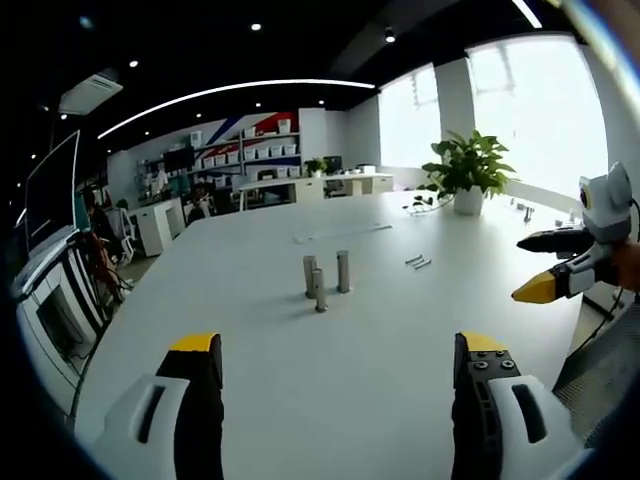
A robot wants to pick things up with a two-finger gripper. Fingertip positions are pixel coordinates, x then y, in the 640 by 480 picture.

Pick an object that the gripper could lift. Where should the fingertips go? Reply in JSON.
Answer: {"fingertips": [[301, 284], [327, 274]]}

